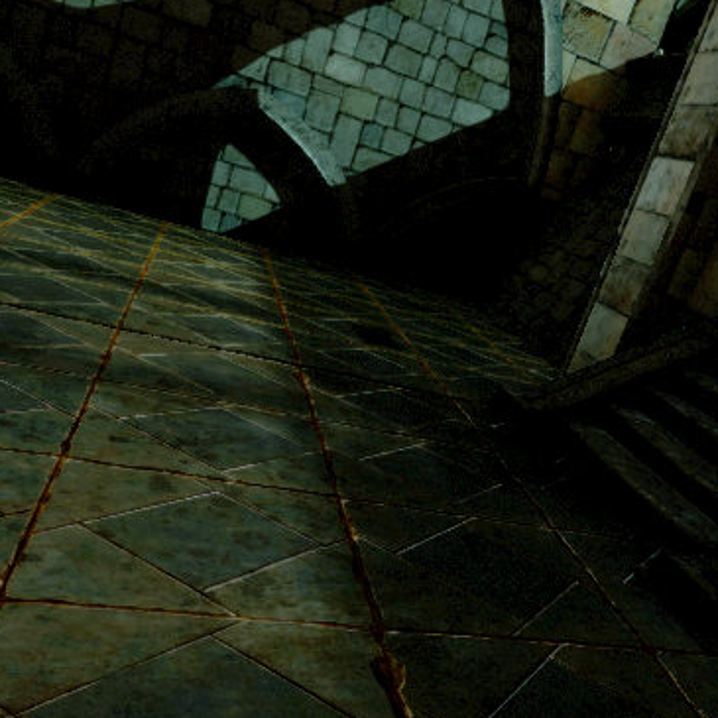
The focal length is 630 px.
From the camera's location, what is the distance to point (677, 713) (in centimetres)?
279

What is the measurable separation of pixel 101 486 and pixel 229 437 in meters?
0.90

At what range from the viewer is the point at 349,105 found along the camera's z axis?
9.05 meters

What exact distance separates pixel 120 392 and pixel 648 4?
32.5 ft

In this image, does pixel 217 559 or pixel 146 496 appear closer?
pixel 217 559

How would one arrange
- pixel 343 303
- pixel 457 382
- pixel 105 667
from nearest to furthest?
pixel 105 667
pixel 457 382
pixel 343 303

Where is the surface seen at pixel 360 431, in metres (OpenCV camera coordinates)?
(0.02, 0.49, 4.44)

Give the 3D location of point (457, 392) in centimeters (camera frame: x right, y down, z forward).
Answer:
(92, 29, 588)

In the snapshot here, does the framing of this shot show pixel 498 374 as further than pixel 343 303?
No

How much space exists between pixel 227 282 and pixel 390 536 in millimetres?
4354

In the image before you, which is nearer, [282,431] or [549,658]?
[549,658]

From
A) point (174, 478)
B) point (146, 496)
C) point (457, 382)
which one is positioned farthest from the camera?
point (457, 382)

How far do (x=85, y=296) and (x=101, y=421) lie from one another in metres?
2.10

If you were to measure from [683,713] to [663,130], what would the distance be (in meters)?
5.57

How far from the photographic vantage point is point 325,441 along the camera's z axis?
13.6ft

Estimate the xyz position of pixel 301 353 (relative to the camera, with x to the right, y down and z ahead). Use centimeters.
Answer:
(-49, -7, 559)

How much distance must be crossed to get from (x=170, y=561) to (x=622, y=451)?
12.3 ft

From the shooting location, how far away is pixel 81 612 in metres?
2.36

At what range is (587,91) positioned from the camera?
31.5ft

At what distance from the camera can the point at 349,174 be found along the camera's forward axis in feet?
30.9

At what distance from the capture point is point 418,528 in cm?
352

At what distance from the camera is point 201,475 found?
337cm

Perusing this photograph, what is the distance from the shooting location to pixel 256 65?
8601mm
